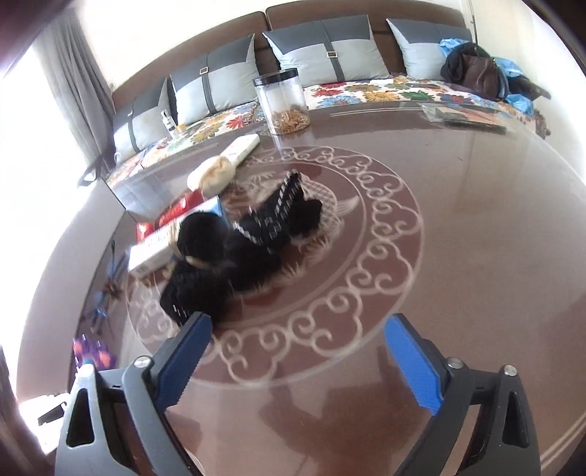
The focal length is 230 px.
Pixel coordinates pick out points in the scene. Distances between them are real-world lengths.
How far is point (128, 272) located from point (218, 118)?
0.947m

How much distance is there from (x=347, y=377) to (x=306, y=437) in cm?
4.9

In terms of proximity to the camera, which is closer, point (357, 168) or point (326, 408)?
point (326, 408)

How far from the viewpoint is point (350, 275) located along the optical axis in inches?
6.77

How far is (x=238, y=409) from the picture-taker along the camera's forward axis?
0.126 meters

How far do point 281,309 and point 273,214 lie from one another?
0.243 feet

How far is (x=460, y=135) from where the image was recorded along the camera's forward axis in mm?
266

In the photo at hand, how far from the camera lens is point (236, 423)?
0.119m

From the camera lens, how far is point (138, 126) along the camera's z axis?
3.326ft

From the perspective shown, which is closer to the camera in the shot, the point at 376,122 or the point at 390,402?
the point at 390,402

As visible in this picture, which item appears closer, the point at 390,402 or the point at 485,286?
the point at 390,402

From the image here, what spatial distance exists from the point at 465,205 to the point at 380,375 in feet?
0.610

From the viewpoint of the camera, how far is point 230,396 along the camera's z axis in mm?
133

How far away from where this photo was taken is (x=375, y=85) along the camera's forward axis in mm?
760

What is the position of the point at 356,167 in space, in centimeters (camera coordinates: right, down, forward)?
(7.3, -10.4, 25.8)

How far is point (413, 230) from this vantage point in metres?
0.182

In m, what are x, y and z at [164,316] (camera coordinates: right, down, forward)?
(-0.132, 0.065, 0.190)
